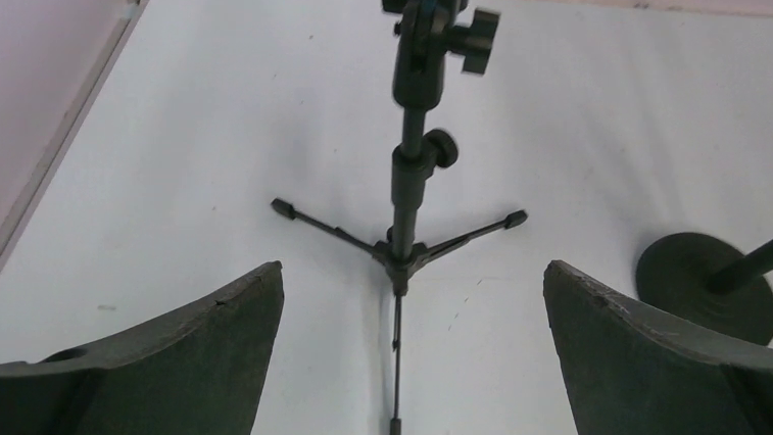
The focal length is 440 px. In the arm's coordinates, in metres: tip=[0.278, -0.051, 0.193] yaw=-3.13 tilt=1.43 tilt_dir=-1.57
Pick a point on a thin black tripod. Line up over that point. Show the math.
Thin black tripod: at (432, 36)
Spot straight below the gripper: (400, 385)
Gap right in the picture ≈ 0.004 m
Gap up in the picture ≈ 0.074 m
Picture right, in the arm's axes = (cos(yaw), sin(yaw)) = (cos(-3.13), sin(-3.13)) = (-1.000, -0.012)
Picture up, in the arm's axes = (-sin(yaw), cos(yaw)) = (0.012, -1.000)
Move = gap right × picture right + gap up × picture up = 0.004 × (-1.000, -0.012) + 0.074 × (0.012, -1.000) = (-0.003, -0.074) m
Goal = tip + move = (0.278, -0.051) + (-0.003, -0.074) = (0.275, -0.125) m
Distance to move = √((-0.003)² + (-0.074)²) = 0.074 m
Already lined up (within 0.02 m)? 0.074 ≥ 0.02, so no
